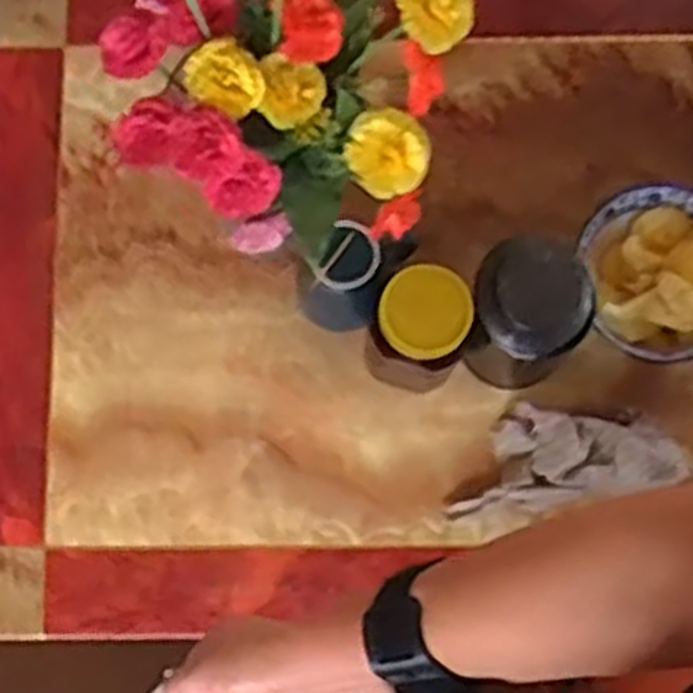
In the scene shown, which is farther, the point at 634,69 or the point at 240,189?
the point at 634,69

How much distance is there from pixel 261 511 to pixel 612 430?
321mm

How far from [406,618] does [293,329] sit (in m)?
0.511

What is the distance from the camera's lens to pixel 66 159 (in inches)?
40.59

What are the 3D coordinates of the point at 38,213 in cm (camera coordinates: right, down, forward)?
(-29.9, -12.9, 102.3)

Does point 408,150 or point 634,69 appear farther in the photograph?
point 634,69

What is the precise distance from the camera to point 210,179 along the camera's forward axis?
68.5cm

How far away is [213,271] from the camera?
1.020m

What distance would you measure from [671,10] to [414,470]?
55.3 centimetres

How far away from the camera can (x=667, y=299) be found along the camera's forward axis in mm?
931

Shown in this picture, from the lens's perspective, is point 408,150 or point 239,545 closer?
point 408,150

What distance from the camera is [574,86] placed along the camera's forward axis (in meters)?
1.065

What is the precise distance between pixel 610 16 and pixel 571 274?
402mm

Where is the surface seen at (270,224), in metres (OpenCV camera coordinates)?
(-0.053, -0.083, 0.733)

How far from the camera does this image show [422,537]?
950mm

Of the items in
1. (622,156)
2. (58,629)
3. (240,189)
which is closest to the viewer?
(240,189)

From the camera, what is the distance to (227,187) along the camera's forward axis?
0.690 metres

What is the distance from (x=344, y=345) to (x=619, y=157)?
32.6cm

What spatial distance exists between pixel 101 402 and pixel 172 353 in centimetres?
8.1

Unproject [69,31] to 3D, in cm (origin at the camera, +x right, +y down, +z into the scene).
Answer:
(-28.0, -31.7, 107.4)

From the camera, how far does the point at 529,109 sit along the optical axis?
3.448 feet

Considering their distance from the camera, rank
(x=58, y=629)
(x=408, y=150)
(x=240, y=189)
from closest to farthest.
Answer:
1. (x=408, y=150)
2. (x=240, y=189)
3. (x=58, y=629)

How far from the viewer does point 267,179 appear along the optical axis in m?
0.696
